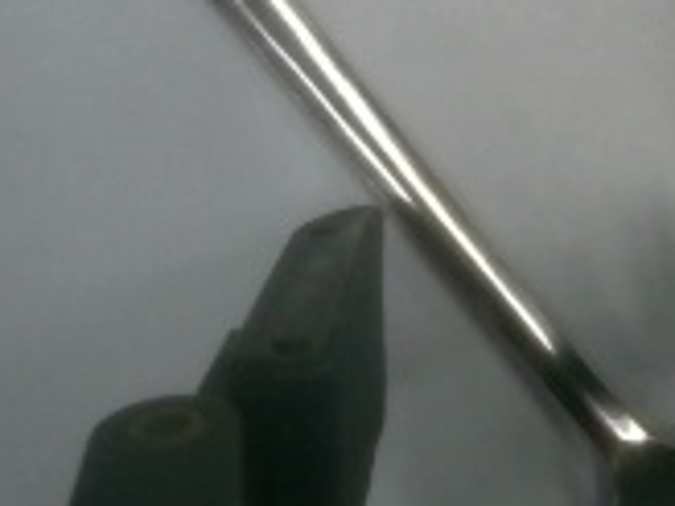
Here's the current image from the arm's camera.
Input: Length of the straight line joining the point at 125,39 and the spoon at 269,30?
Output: 1.7 cm
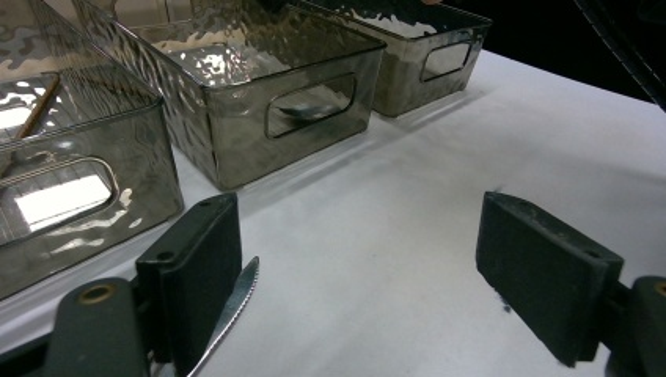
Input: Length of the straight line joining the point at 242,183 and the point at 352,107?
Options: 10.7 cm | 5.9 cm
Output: 10.7 cm
